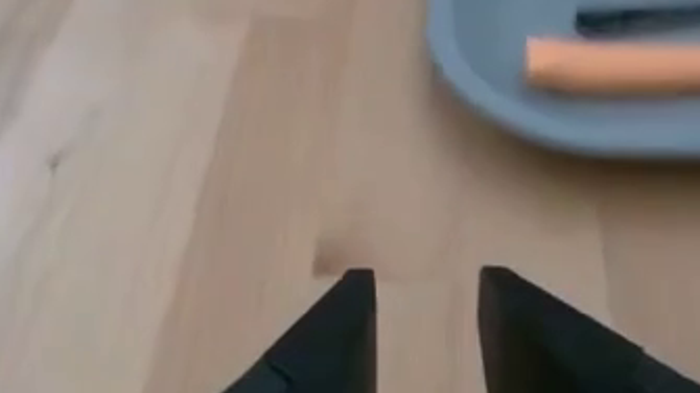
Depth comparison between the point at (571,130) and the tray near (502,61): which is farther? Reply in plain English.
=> When the point at (571,130) and the tray near (502,61) are compared by camera distance, the farther is the tray near (502,61).
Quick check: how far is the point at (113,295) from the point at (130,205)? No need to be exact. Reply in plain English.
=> The point at (113,295) and the point at (130,205) are 38 millimetres apart.
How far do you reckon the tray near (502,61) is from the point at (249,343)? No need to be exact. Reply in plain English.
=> In the real scene, the tray near (502,61) and the point at (249,343) are separated by 151 millimetres, point to point.
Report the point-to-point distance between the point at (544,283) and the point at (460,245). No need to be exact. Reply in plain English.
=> The real-world distance between the point at (544,283) and the point at (460,245) is approximately 31 millimetres.
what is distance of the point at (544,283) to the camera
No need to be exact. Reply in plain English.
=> Looking through the camera, the point at (544,283) is about 221 millimetres away.
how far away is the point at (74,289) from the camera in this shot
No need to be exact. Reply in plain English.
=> The camera is separated from the point at (74,289) by 250 millimetres.
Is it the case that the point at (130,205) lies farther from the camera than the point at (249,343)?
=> yes
